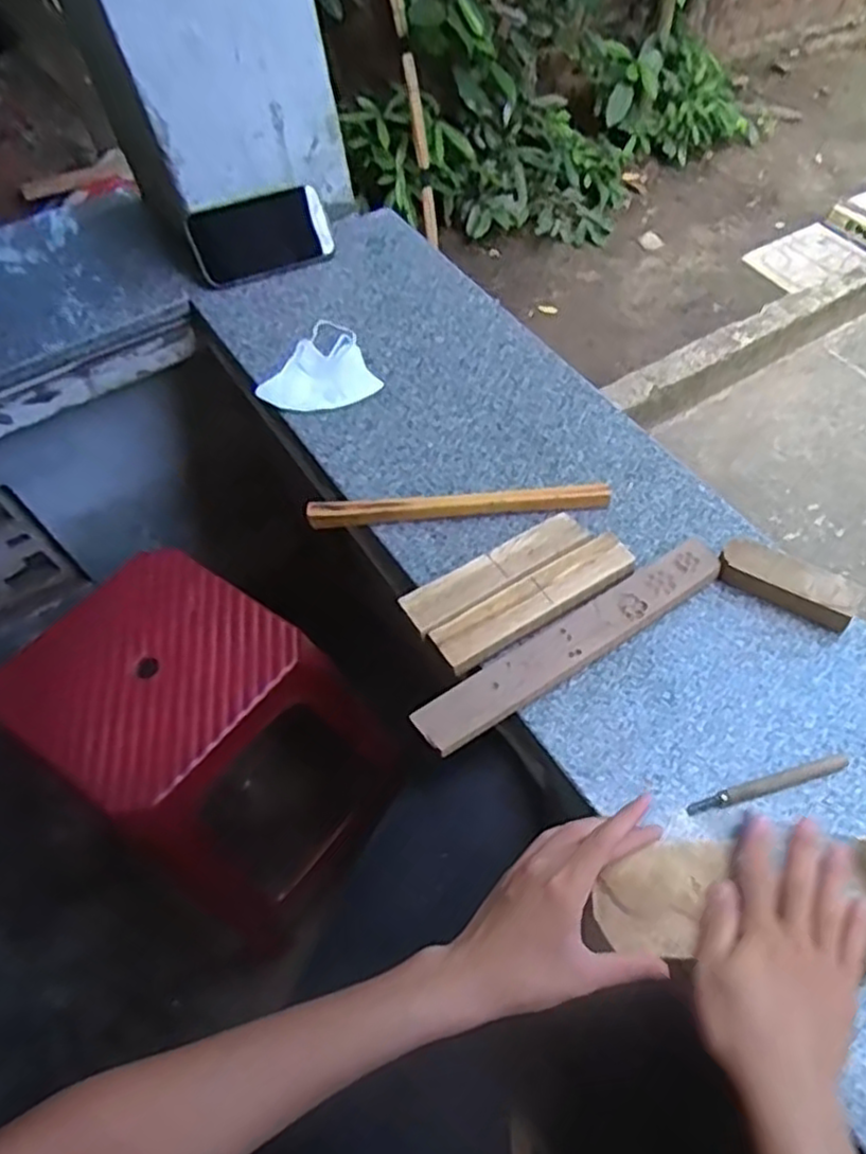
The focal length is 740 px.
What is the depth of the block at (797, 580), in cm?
66.0
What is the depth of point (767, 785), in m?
0.568
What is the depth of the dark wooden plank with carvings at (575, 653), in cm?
63.0
